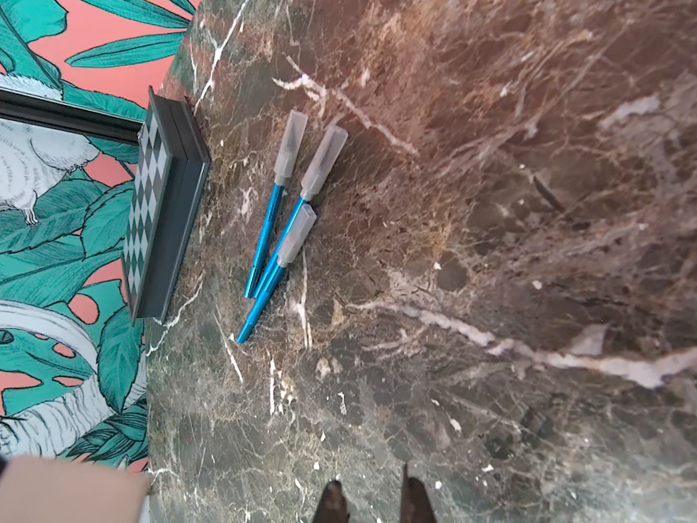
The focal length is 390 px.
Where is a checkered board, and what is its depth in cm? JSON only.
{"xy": [175, 160], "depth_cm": 38.1}
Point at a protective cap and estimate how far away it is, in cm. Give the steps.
Location: (336, 136)
Endpoints: (304, 199), (340, 128)
Apparent size = sqrt((340 - 304)^2 + (199 - 128)^2) = 80 px
Actual size ≈ 4.7 cm
Depth = focal length * actual size / apparent size = 390 * 4.7 / 80 = 22.9 cm
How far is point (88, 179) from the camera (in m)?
0.645
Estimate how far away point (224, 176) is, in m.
0.368
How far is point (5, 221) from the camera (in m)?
0.570
